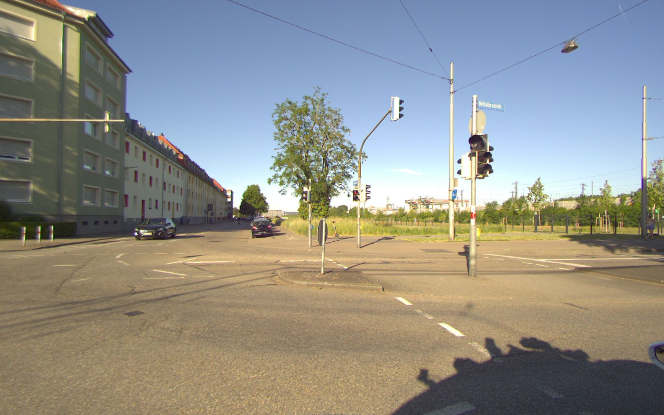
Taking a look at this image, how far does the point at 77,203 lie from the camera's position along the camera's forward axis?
27498mm

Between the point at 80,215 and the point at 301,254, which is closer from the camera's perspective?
the point at 301,254

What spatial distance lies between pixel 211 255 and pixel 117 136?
32388mm

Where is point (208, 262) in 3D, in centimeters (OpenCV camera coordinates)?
(-329, 132, 889)

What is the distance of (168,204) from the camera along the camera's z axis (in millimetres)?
56781

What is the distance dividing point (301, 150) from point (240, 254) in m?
28.8

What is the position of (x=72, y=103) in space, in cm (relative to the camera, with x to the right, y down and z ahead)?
(-2095, -814, 2724)

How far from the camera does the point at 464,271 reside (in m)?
8.31

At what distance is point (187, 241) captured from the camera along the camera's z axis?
17.4 m

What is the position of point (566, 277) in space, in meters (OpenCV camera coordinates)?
(5.41, 1.51, 7.94)

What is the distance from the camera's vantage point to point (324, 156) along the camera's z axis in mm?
40932

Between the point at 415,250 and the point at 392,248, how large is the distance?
1120mm

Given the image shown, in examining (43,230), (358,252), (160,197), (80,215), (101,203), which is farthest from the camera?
(160,197)

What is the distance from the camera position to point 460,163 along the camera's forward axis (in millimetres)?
8509

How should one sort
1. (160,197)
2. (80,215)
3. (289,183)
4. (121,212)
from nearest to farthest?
(80,215) → (121,212) → (289,183) → (160,197)

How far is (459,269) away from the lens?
344 inches

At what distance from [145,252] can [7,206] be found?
19.5 meters

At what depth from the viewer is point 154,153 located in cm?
4817

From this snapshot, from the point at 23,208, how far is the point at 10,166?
12.2 feet

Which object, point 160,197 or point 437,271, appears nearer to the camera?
point 437,271

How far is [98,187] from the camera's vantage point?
31402mm

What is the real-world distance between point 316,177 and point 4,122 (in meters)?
25.3
